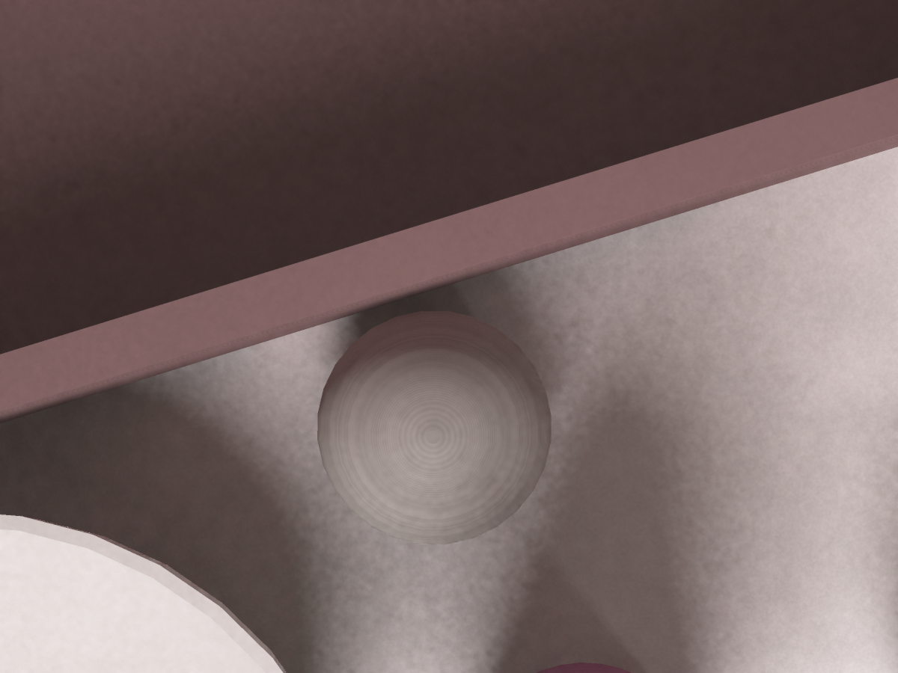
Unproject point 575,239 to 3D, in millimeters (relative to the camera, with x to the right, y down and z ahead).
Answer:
(27, -21, 271)

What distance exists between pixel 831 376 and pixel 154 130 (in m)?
0.179

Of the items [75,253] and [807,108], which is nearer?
[807,108]

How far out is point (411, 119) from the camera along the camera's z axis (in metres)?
0.310

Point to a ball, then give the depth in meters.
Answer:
[434,427], 0.261 meters

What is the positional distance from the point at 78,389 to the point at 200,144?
81mm

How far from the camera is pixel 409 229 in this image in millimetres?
239

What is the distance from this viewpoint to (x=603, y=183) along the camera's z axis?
23.9 cm

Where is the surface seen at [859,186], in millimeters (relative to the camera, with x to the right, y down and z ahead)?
(102, -37, 314)

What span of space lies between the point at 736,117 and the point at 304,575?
156mm

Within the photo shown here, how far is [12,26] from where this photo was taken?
310 millimetres

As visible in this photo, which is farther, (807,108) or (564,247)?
(564,247)

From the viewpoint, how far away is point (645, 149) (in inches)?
12.23

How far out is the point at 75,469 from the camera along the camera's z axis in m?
0.314

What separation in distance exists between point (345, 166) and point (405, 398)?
0.075 metres

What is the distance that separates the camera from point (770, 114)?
0.311m

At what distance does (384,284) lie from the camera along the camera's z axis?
0.239 meters
